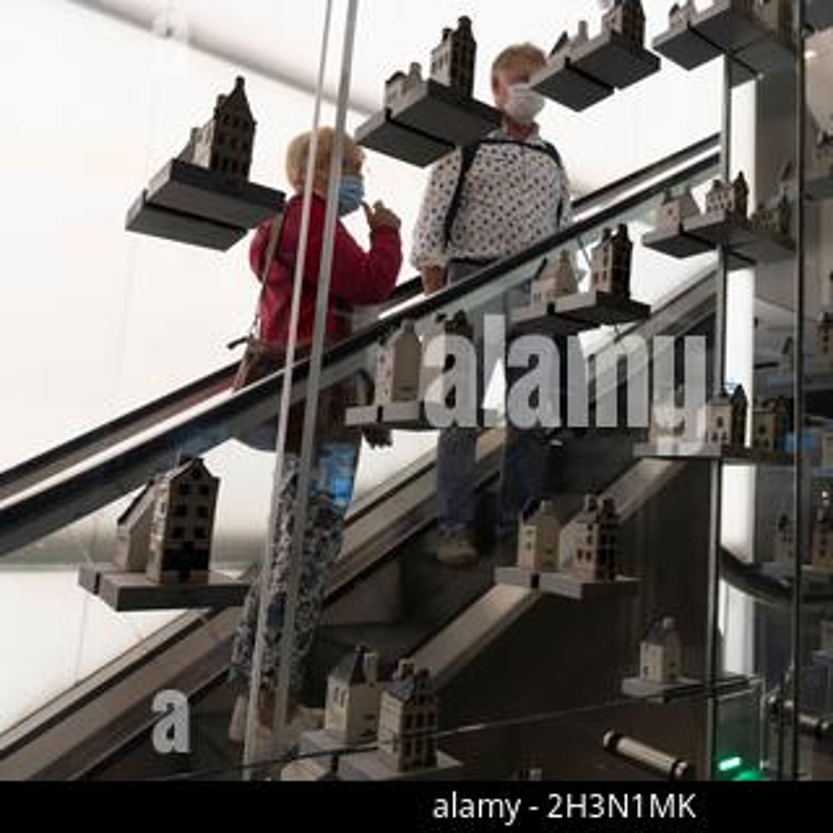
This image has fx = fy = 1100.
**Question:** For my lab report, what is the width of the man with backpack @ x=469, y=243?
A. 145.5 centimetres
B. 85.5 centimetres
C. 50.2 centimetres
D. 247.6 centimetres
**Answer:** C. 50.2 centimetres

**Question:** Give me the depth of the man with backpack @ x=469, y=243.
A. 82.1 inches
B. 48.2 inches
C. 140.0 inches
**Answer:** C. 140.0 inches

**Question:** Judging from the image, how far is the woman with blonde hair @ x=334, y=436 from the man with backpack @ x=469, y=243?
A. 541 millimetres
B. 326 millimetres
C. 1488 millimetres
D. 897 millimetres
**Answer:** D. 897 millimetres

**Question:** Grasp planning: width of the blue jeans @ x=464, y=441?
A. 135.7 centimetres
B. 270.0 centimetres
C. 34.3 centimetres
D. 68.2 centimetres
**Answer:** C. 34.3 centimetres

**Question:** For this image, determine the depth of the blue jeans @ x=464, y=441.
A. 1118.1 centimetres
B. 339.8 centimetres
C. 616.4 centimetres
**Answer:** B. 339.8 centimetres

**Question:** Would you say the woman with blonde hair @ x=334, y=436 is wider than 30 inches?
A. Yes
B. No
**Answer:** B. No

